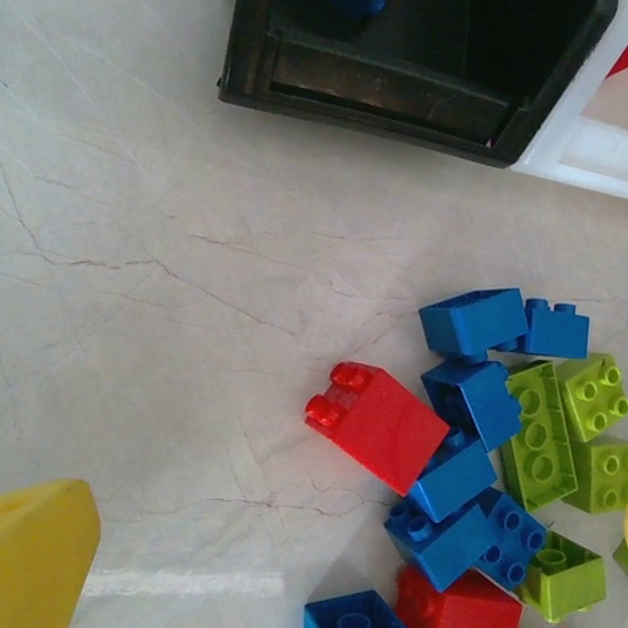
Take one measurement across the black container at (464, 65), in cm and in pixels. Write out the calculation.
Real span ≈ 12.4 cm
Opposite edges: (224, 74), (574, 74)
Span in the image = 574 - 224 = 350 px
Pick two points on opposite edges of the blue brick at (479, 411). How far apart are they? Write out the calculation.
Real span ≈ 3.7 cm
Opposite edges: (459, 361), (494, 447)
Span in the image = √((494 - 459)² + (447 - 361)²) = 93 px
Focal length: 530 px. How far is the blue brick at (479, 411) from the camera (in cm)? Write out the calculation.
Depth = focal length · real span / span in the image = 530 · 3.7 / 93 = 21.1 cm
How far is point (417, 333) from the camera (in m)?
0.233
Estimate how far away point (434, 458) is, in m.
0.205
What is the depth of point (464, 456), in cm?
20.4
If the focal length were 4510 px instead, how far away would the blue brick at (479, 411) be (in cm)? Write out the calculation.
Depth = focal length · real span / span in the image = 4510 · 3.7 / 93 = 179.4 cm
